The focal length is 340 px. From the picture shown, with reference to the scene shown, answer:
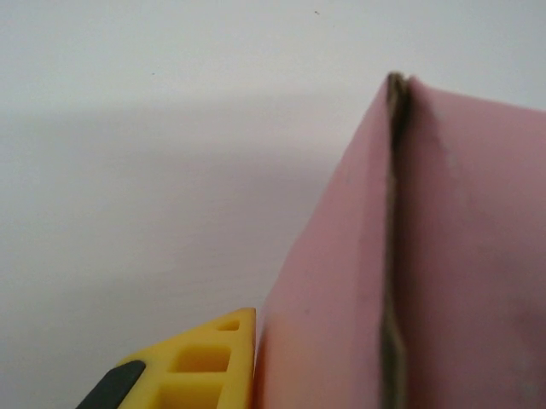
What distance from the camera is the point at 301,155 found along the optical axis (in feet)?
0.52

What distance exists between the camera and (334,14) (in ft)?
0.72

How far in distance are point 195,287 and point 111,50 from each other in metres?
0.14

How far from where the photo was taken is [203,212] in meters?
0.14

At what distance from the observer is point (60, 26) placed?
181mm

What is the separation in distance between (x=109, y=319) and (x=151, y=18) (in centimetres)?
17.0

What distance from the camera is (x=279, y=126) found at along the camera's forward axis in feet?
0.55

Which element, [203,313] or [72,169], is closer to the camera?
[203,313]

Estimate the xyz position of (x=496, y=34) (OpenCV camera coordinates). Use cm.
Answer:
(15.8, -11.9, 23.1)

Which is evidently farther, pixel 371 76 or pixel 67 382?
pixel 371 76

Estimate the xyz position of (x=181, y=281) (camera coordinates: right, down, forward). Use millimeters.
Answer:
(-33, 29, 124)

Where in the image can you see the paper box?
(461, 256)

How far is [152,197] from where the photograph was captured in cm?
13.9

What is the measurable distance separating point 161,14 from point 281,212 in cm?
14.6

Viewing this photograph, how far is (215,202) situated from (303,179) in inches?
1.62

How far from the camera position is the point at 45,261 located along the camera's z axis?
12.1 centimetres

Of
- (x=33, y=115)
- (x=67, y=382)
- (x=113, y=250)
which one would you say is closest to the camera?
(x=67, y=382)

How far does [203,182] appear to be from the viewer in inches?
5.73
